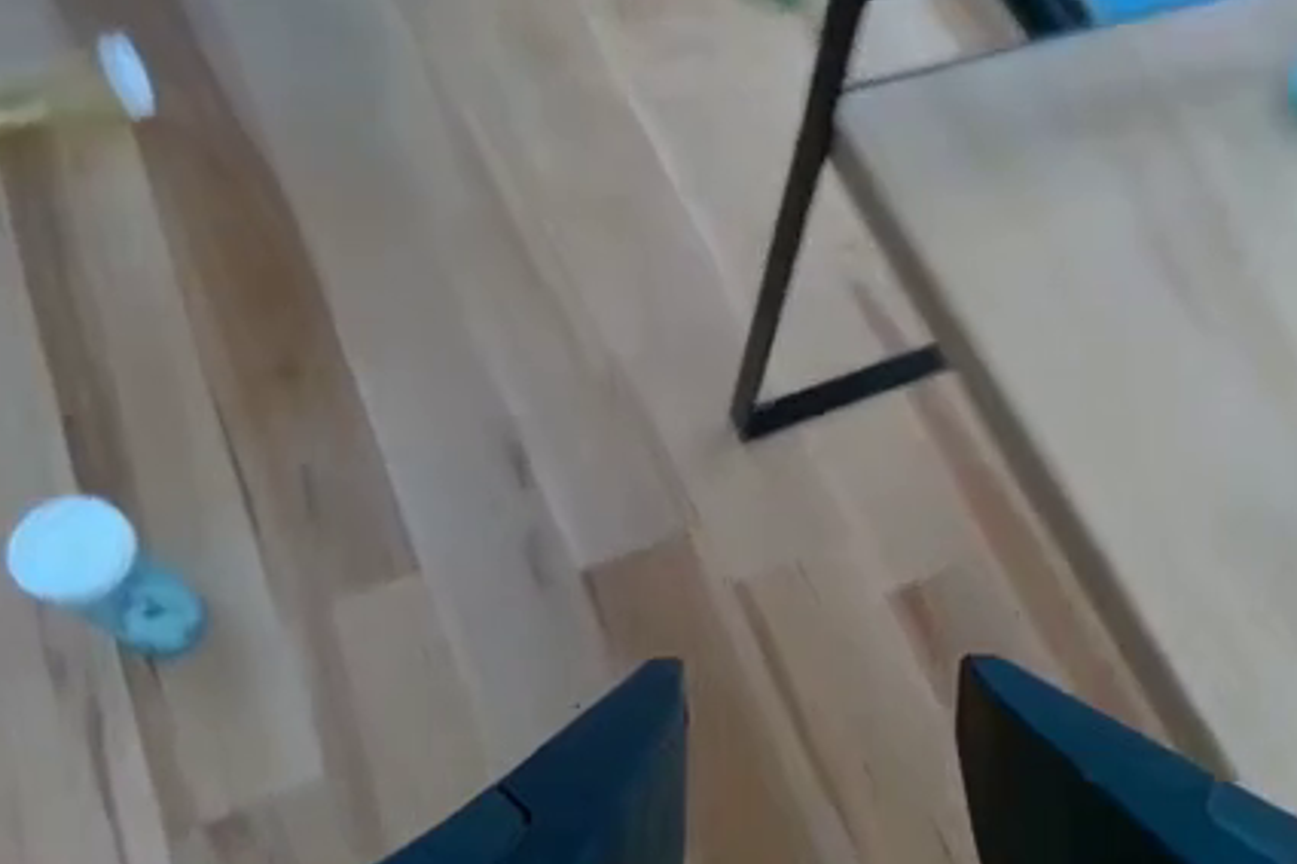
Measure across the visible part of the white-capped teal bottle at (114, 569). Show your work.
Physical size ≈ 2.4 cm
Edge pixels: (89, 617), (134, 533)
Size in pixels = √((134 − 89)² + (617 − 533)²) = 95 px
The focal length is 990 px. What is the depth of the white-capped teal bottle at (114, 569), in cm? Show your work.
Distance = focal length × physical size / size in pixels = 990 × 2.4 / 95 = 25.0 cm
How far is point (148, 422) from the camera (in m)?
0.318
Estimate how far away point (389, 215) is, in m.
0.361
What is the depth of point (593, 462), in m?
0.337
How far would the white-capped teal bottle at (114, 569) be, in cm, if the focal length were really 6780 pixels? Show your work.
Distance = focal length × physical size / size in pixels = 6780 × 2.4 / 95 = 171.3 cm
